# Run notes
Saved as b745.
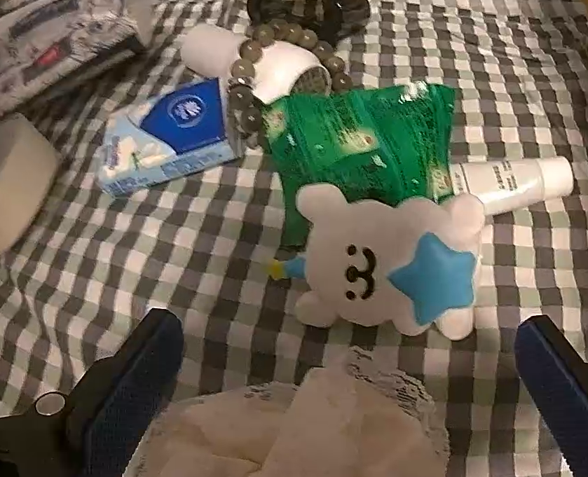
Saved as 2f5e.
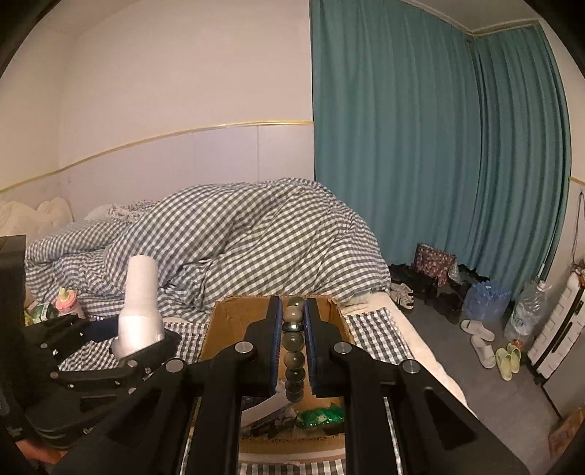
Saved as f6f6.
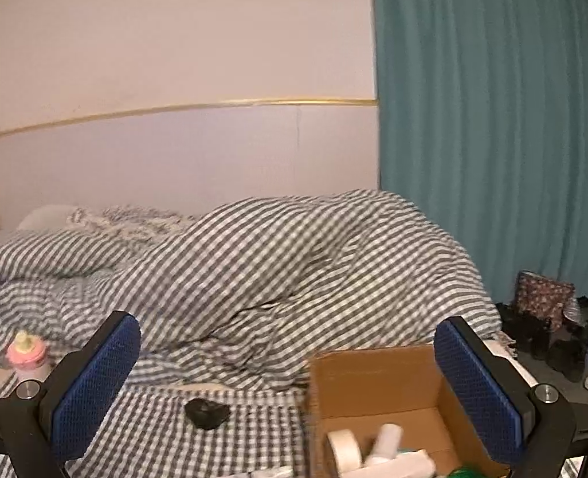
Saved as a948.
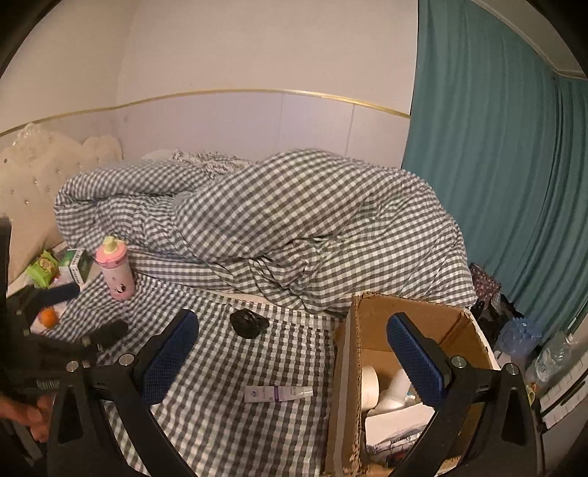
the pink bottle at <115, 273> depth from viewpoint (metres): 0.405
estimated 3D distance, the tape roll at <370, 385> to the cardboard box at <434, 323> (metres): 0.178
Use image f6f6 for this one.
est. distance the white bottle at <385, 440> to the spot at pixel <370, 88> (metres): 1.301
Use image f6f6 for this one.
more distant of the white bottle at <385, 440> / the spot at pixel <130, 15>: spot at pixel <130, 15>
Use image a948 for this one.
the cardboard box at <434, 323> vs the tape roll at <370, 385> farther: cardboard box
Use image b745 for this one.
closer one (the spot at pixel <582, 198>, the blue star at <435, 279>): blue star at <435, 279>
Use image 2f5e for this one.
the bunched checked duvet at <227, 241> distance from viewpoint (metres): 0.552
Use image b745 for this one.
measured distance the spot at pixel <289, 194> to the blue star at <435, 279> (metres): 0.085
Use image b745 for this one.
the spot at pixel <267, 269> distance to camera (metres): 0.181
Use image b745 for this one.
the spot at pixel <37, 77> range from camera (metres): 0.217
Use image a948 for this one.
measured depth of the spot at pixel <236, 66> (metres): 0.968
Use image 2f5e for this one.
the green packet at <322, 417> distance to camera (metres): 0.272
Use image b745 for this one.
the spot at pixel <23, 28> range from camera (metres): 0.218
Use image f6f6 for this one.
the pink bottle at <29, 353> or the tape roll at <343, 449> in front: tape roll
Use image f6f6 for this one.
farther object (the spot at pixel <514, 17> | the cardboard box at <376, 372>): spot at pixel <514, 17>
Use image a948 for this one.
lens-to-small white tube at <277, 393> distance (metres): 0.317
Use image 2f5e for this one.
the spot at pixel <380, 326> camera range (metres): 0.489
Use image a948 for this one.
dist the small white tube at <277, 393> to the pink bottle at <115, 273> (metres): 0.438
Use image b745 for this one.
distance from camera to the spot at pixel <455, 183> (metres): 0.179
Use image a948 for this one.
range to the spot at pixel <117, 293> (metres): 0.430
